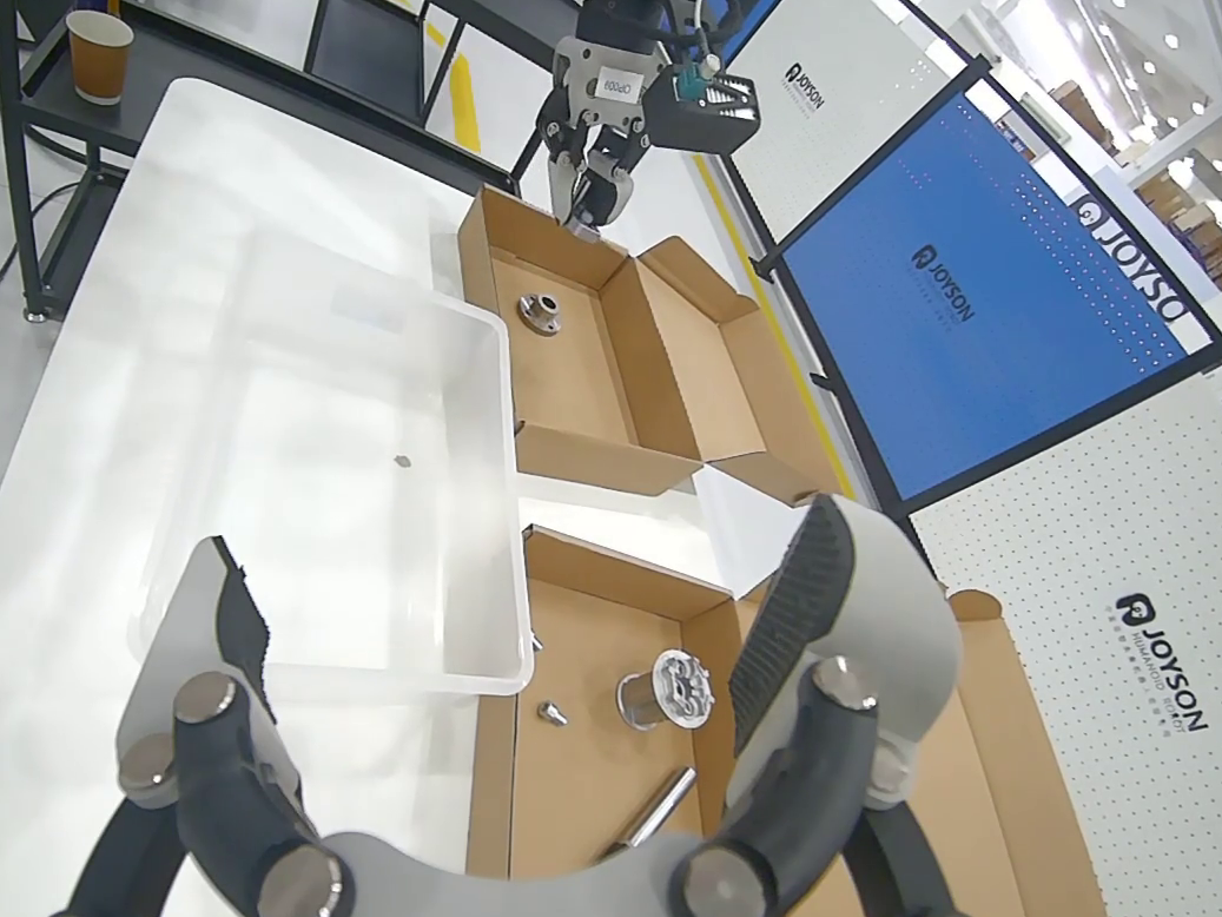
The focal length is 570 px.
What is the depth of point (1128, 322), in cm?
161.0
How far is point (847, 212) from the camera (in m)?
2.393
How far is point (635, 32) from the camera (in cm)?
36.6
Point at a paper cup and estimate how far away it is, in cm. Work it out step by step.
Location: (98, 39)
Edge pixels: (85, 98), (102, 13)
Size in the image = √((102 − 85)² + (98 − 13)²) = 87 px
True size ≈ 10.1 cm
Depth = focal length × true size / size in the image = 570 × 10.1 / 87 = 66.2 cm
